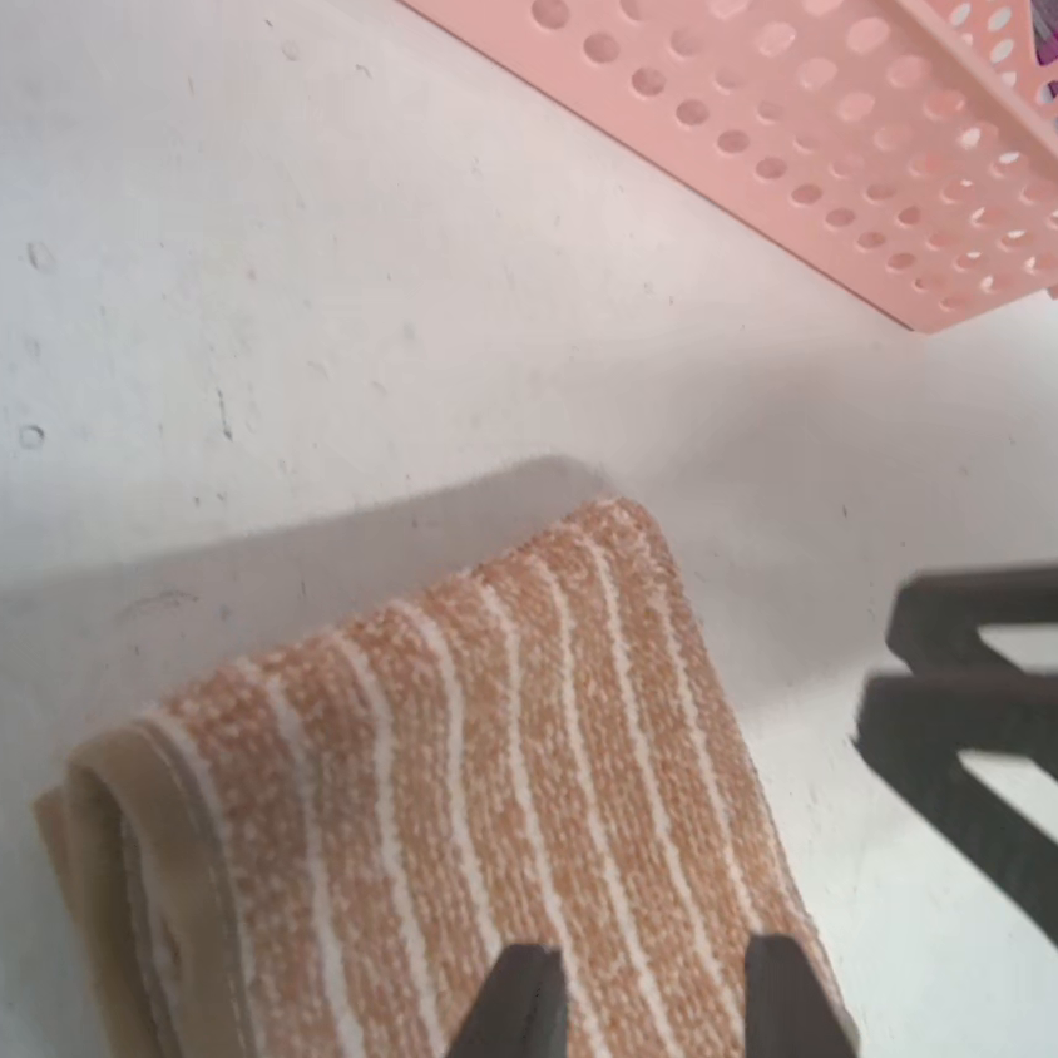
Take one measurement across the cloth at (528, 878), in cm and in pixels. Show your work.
Physical size ≈ 13.3 cm
Edges: (114, 1036), (761, 790)
Apparent size = √((761 - 114)² + (1036 - 790)²) = 692 px
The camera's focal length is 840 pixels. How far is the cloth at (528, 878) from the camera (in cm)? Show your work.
Depth = focal length × physical size / apparent size = 840 × 13.3 / 692 = 16.1 cm
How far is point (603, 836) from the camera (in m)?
0.17
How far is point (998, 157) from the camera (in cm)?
22.9
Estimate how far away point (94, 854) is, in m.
0.12
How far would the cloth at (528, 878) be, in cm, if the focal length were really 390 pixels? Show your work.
Depth = focal length × physical size / apparent size = 390 × 13.3 / 692 = 7.5 cm
